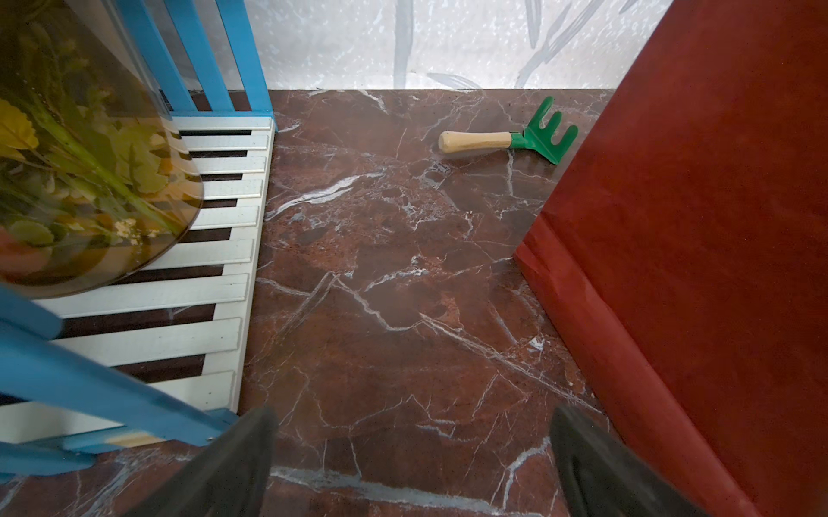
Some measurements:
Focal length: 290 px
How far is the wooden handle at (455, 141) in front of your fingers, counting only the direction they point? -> 0.274 m
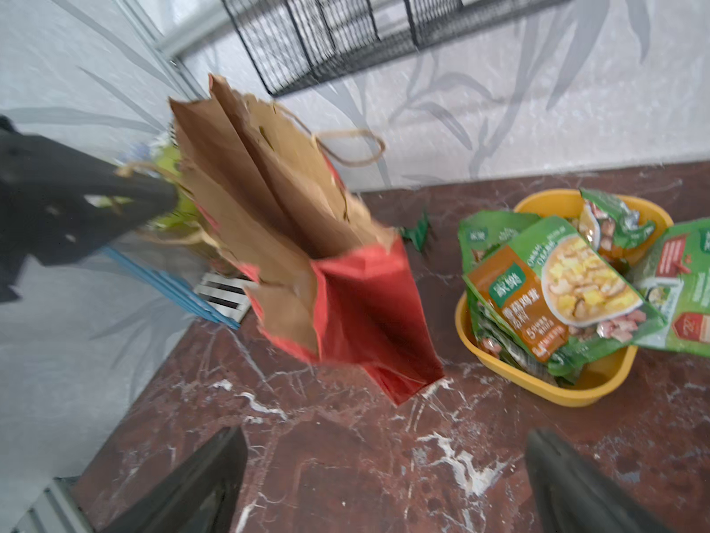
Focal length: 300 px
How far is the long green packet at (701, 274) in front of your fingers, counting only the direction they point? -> 0.164 m
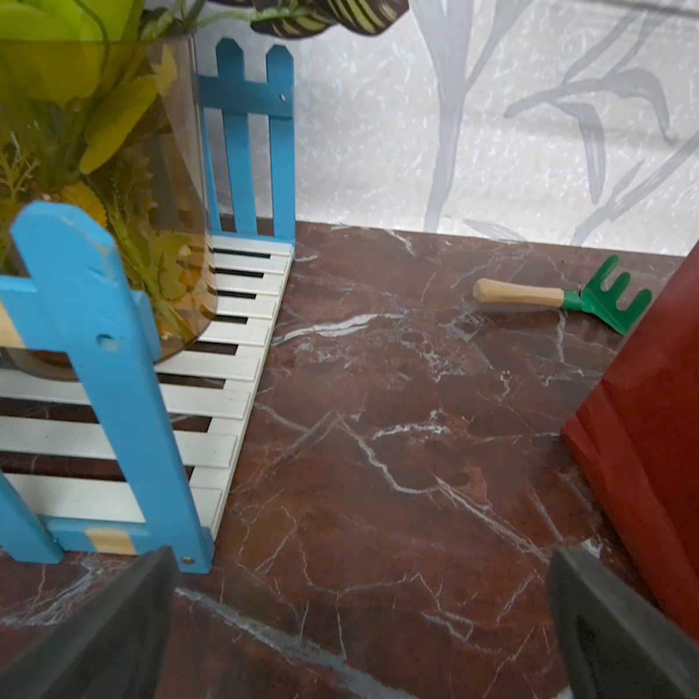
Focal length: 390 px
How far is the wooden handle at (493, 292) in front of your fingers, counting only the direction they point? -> 0.282 m
